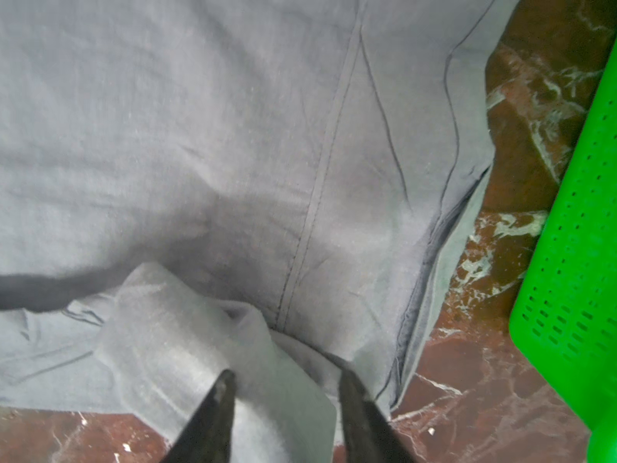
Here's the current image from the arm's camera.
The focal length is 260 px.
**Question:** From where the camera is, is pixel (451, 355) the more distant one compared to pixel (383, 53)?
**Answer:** Yes.

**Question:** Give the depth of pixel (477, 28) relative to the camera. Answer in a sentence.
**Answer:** From where the picture was taken, pixel (477, 28) is about 167mm away.

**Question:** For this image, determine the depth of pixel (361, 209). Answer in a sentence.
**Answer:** The camera sees pixel (361, 209) at a depth of 164mm.

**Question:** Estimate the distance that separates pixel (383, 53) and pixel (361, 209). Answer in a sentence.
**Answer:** The direct distance between pixel (383, 53) and pixel (361, 209) works out to 85mm.

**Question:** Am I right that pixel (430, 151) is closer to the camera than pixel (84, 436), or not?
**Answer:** Yes.

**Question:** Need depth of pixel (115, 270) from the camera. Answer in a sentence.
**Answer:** From where the picture was taken, pixel (115, 270) is about 155mm away.

